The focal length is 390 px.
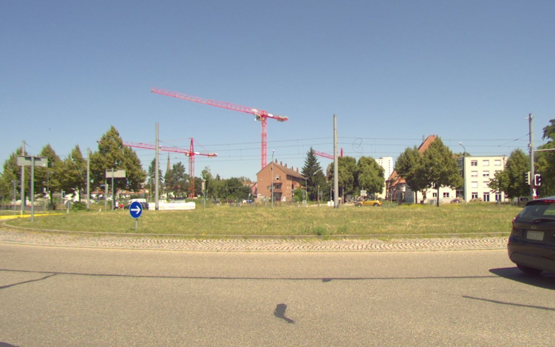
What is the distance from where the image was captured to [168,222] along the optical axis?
18.1 metres

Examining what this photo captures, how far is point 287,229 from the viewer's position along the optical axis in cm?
1345

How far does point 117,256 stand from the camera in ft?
31.0

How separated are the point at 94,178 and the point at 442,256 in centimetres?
7302

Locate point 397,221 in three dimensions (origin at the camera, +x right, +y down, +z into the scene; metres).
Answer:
(5.19, 2.00, 16.71)

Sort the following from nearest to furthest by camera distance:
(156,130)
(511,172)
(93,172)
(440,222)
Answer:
(440,222) < (156,130) < (511,172) < (93,172)

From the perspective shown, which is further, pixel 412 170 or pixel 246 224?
pixel 412 170

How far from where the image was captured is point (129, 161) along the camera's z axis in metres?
72.3

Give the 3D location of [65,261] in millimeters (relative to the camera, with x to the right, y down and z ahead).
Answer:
(-4735, 1922, 9039)

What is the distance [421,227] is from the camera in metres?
13.5

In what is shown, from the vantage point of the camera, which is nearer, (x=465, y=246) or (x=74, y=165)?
(x=465, y=246)

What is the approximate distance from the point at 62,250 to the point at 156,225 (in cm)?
534

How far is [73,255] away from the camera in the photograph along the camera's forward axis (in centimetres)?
998

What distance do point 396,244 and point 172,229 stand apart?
7.54 metres

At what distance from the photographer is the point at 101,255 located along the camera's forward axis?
9.85 meters

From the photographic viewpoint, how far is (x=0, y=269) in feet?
26.8

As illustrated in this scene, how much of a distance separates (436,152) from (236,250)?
6250 centimetres

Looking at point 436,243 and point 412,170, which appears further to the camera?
point 412,170

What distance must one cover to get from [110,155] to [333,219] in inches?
2527

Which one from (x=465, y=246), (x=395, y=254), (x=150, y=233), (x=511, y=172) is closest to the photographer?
(x=395, y=254)

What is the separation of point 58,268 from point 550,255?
884 cm

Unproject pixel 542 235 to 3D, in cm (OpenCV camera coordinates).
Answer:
(371, 84, 529)

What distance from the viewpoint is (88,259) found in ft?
30.2
